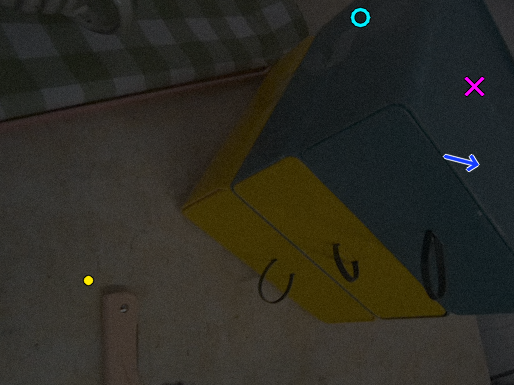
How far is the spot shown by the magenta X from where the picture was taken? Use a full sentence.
Looking through the camera, the spot shown by the magenta X is about 0.226 metres away.
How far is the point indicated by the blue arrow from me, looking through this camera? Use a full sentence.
Looking through the camera, the point indicated by the blue arrow is about 0.199 metres away.
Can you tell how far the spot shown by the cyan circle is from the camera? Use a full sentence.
In this image, the depth of the spot shown by the cyan circle is roughly 0.290 metres.
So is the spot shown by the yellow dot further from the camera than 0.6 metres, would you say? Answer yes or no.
no
